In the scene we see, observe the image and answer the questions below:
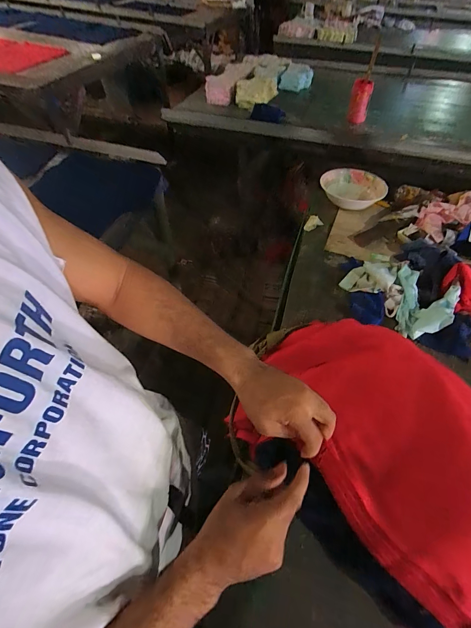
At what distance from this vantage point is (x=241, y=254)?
2168 millimetres

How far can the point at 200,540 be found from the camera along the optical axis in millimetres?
357

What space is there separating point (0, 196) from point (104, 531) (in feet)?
0.998

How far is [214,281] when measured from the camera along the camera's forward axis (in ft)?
6.446

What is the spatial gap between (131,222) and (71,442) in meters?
1.057

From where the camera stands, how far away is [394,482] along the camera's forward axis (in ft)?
1.282

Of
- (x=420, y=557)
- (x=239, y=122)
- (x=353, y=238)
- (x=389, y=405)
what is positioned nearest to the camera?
(x=420, y=557)

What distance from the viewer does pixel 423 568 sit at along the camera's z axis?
13.14 inches

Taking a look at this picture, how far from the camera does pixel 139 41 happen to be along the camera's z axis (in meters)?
1.903

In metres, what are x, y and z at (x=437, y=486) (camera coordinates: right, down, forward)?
(0.263, 0.219, 0.381)

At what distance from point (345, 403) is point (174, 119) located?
160.0 centimetres

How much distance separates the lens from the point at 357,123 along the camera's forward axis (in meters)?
1.369

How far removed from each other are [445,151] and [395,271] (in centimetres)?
96.7

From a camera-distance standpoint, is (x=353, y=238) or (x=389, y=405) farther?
(x=353, y=238)

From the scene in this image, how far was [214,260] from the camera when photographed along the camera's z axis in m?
2.118

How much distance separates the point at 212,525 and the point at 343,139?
1.538 metres

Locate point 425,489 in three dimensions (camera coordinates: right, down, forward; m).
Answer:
(0.246, 0.222, 0.382)

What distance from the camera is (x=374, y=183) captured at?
0.885 m

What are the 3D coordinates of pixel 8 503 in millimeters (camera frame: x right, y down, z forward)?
(-148, 123, 229)

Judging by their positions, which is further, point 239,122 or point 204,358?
point 239,122

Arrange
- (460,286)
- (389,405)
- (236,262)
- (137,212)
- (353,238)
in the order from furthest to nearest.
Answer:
(236,262)
(137,212)
(353,238)
(460,286)
(389,405)

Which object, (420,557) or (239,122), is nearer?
(420,557)

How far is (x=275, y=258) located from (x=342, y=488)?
1.802 m
